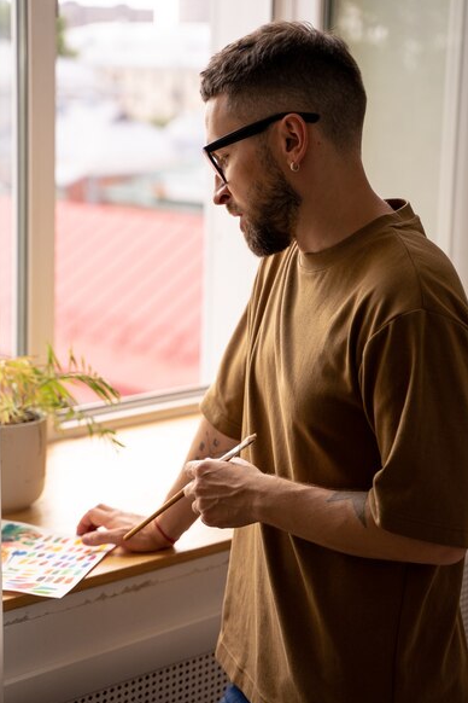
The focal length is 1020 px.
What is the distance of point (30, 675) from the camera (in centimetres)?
167

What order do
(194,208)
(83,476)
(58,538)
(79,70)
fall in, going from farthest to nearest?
(194,208) > (79,70) > (83,476) > (58,538)

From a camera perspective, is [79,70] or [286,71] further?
[79,70]

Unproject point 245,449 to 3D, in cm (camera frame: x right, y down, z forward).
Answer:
(2, 15, 160)

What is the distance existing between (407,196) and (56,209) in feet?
2.76

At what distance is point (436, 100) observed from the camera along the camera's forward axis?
2389 mm

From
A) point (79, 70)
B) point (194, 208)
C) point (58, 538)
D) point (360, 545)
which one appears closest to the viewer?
point (360, 545)

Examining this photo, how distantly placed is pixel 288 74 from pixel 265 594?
750 millimetres

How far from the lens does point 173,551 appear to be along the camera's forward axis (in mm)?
1803

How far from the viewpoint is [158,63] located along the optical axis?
183 inches

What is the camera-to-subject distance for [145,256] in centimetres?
762

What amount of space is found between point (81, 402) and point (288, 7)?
3.57 feet

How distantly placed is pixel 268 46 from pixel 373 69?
1156 millimetres

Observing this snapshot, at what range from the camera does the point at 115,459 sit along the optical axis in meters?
2.29

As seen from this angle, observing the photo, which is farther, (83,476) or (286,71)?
(83,476)

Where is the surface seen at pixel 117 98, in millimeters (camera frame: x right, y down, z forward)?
(-670, -1454, 5885)

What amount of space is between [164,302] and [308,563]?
7534 millimetres

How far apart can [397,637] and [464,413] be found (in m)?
0.34

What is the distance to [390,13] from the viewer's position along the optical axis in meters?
2.44

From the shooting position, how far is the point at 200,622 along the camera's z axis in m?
1.91

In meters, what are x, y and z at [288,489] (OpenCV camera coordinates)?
(0.07, 0.18, 1.36)

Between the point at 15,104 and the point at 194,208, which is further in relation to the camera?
the point at 194,208

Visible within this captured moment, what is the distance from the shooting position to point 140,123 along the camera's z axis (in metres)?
6.38
